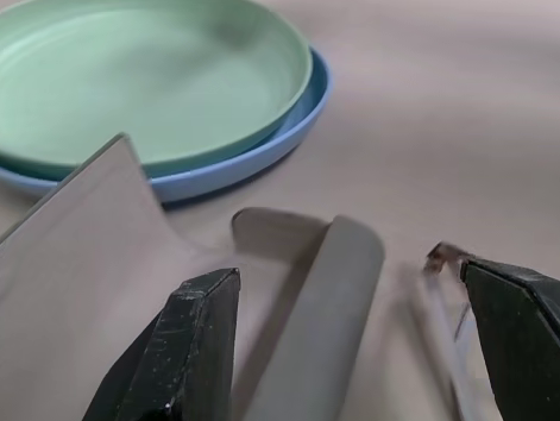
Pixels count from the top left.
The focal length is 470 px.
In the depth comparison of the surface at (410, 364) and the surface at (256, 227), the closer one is the surface at (410, 364).
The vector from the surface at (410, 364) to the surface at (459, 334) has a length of 21 millimeters.
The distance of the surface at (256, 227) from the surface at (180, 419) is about 110 millimeters.
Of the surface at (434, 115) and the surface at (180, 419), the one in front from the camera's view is the surface at (180, 419).
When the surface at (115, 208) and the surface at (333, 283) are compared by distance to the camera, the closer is the surface at (333, 283).
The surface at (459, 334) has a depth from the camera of 151 millimeters.
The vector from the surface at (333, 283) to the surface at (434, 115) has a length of 161 millimeters.
